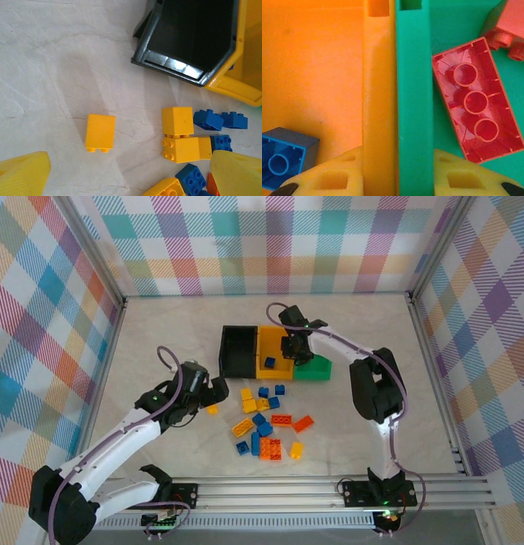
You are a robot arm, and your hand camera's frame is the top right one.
**How far the fingers are from the blue brick at 283,159?
A. 4.8 cm
B. 6.9 cm
C. 14.2 cm
D. 9.9 cm**
D.

